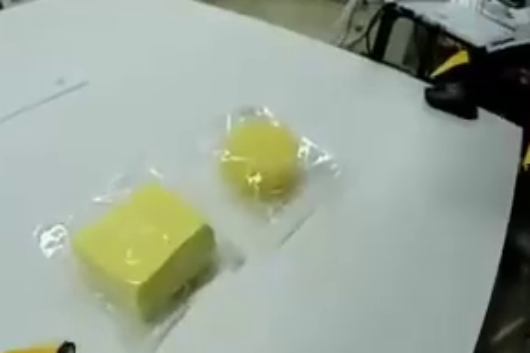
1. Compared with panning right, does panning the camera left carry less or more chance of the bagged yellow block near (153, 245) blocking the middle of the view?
more
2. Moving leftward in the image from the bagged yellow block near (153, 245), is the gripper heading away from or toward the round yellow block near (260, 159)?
away from
